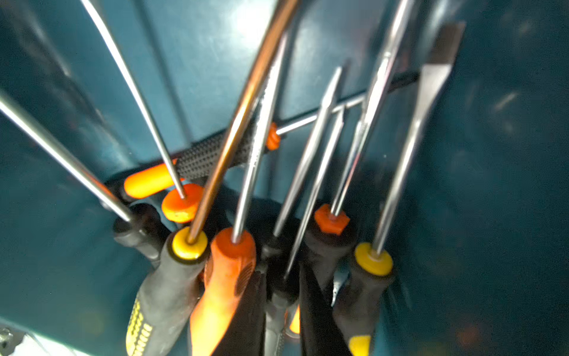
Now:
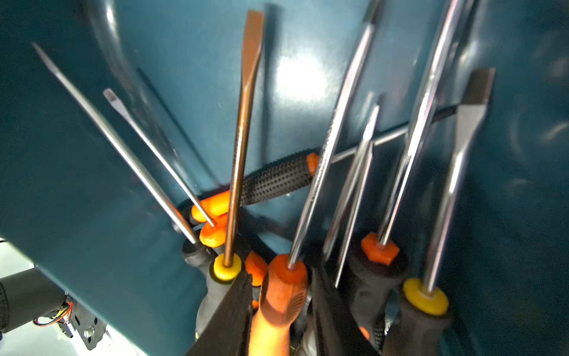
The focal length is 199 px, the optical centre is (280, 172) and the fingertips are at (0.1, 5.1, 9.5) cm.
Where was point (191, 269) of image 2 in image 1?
[128, 250]
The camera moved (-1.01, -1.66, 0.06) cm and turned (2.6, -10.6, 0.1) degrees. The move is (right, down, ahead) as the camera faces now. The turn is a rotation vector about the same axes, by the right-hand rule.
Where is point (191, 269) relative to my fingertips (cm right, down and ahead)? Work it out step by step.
In image 1: (128, 250)
Lens distortion: small, but non-square pixels can throw off triangulation
Depth ≈ 13.5 cm
Right of the camera ≈ -6.0 cm
Down from the camera ≈ 6.1 cm
Offset = (right, down, depth) − fingertips = (-6.0, 6.1, 13.5) − (0.1, 5.1, 9.5) = (-6.1, 1.0, 4.0) cm
Between the fingers? no
